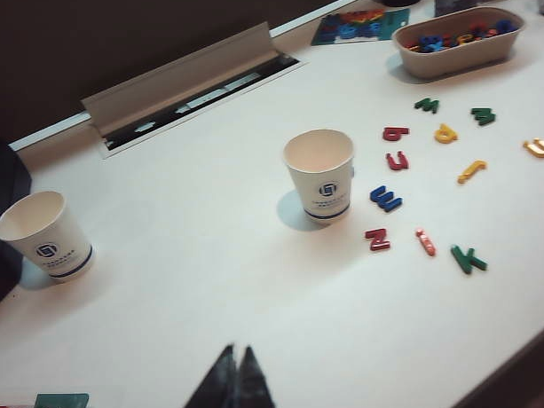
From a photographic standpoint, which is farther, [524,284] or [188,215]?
[188,215]

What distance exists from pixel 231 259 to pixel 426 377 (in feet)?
0.716

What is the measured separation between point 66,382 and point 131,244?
16.2 centimetres

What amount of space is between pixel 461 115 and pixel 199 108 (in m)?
0.411

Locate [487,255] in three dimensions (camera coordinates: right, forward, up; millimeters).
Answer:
(201, 376, -48)

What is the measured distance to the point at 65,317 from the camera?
42.7cm

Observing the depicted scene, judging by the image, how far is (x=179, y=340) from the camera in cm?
38.0

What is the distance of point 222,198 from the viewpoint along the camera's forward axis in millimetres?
513

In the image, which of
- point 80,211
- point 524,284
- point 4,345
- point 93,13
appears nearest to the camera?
point 524,284

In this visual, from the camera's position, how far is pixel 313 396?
320 millimetres

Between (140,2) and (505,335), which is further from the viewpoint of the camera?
(140,2)

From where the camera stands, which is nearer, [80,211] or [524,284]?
[524,284]

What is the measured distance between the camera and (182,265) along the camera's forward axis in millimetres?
446

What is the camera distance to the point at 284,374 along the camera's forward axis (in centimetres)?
33.7

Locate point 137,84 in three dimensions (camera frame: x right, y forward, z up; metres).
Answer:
(-0.234, 0.703, 0.207)

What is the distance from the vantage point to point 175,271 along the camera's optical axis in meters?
0.442

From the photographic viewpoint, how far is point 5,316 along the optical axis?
445mm

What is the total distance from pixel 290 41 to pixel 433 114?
38.4cm

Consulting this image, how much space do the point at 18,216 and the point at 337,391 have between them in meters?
0.372

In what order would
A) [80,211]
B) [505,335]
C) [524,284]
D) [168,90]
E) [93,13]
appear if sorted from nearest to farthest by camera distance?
[505,335]
[524,284]
[80,211]
[93,13]
[168,90]

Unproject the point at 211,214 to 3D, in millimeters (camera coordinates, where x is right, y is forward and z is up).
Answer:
(-74, 495, -13)

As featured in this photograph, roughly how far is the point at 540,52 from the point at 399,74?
20.6 centimetres

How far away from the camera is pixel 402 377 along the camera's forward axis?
0.316 meters
